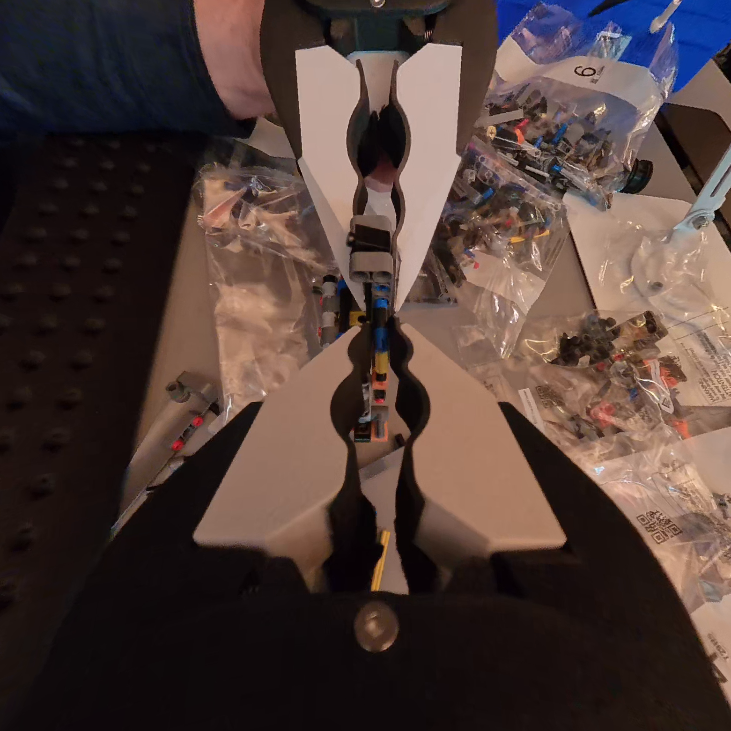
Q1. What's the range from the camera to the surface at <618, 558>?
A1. About 60 mm.

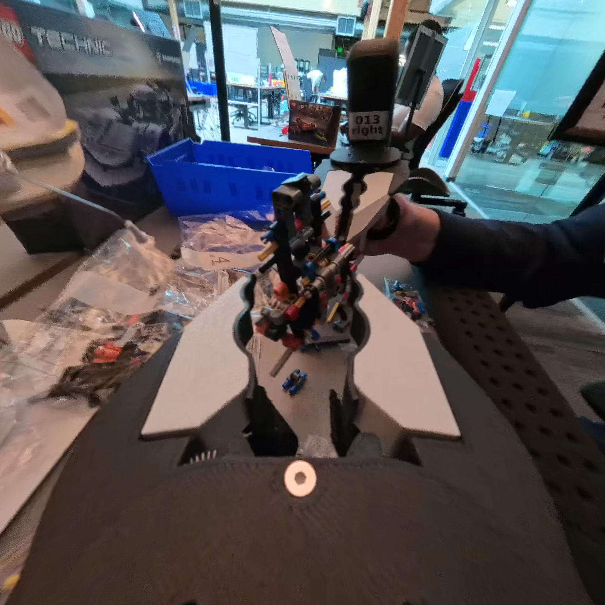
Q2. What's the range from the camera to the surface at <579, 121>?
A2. About 504 mm.

